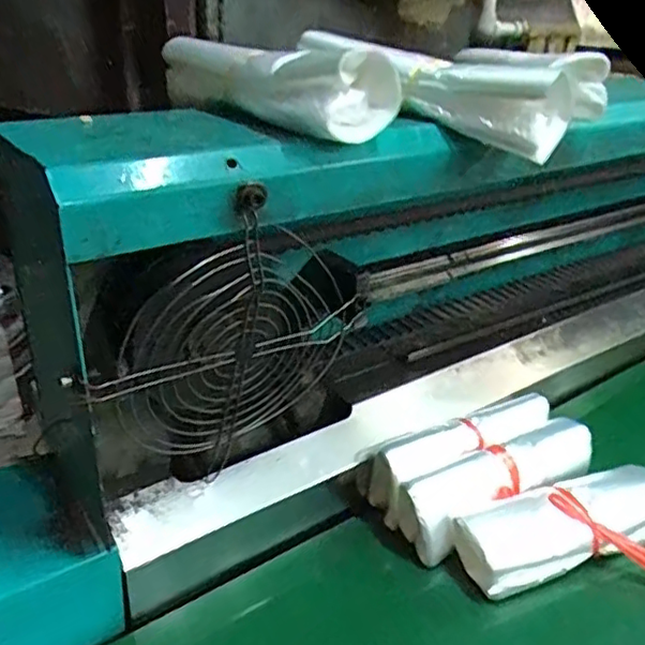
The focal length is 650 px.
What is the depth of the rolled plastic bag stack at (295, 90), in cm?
46.5
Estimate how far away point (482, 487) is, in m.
0.565
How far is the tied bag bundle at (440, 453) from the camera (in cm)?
61.9
